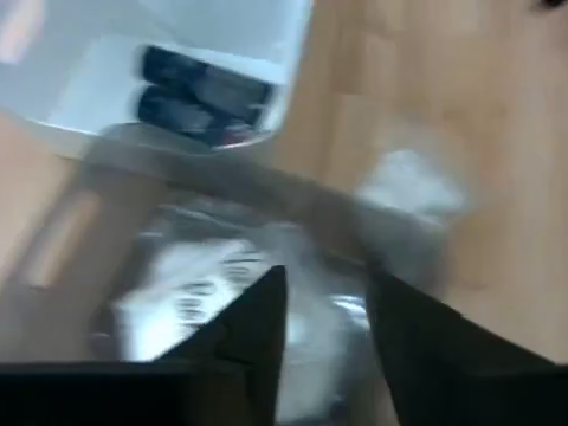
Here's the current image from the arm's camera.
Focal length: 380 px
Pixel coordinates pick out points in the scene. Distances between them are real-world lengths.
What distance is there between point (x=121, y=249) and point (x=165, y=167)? Around 6.7 centimeters.
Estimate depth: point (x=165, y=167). That's 24.7 centimeters.
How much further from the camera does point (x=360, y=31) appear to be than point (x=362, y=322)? About 11.9 centimeters.
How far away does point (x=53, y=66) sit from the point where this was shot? It's 29.3 centimeters away.
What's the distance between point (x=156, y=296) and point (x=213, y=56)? About 20.5 centimeters, straight-line.
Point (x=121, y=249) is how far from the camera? That's 26.5 centimeters.
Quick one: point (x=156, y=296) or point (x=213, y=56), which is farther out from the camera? Point (x=213, y=56) sits farther back.
